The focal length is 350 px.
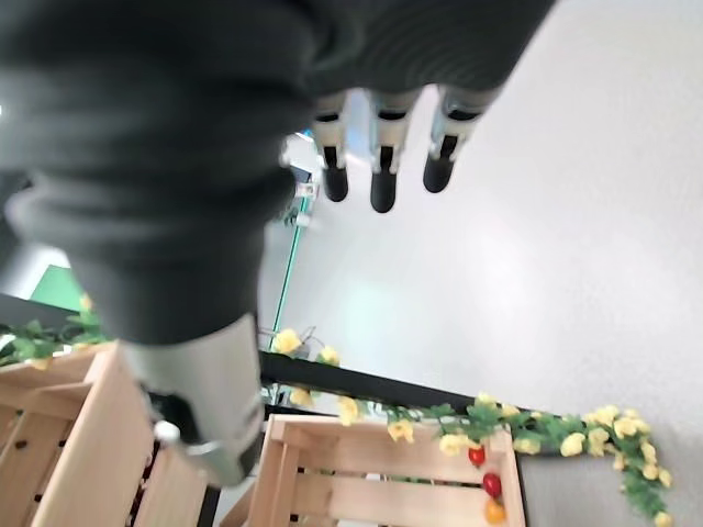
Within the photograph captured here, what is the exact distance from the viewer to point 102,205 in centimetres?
5.8

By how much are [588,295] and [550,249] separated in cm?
16.1

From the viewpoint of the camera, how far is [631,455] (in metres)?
0.549

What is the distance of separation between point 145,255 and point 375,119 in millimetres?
113

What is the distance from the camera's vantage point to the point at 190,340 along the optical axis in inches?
3.06

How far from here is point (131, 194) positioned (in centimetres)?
5.7

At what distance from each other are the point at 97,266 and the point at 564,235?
3.258 feet

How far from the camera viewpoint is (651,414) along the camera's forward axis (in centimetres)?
58.8

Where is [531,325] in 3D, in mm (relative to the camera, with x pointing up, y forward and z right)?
(-108, 850, 479)

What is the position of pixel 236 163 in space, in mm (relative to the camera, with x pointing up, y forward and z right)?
(21, 61, -18)

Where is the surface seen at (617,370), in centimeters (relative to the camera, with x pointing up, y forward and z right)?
(-16.9, 65.5, 53.4)

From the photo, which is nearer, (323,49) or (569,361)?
(323,49)

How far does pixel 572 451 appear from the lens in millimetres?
486

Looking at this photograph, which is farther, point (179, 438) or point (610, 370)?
point (610, 370)

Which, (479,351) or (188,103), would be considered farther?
(479,351)

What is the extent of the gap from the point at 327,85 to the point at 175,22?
1.46 inches

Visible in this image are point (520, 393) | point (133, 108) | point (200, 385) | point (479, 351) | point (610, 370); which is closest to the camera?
point (133, 108)

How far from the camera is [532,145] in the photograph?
1.023m

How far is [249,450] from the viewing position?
0.126m

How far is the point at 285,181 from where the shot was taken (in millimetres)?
72

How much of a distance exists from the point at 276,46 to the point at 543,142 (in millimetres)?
1171

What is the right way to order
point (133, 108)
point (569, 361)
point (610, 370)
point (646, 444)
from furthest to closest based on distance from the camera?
point (569, 361) → point (610, 370) → point (646, 444) → point (133, 108)

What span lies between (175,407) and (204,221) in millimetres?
53
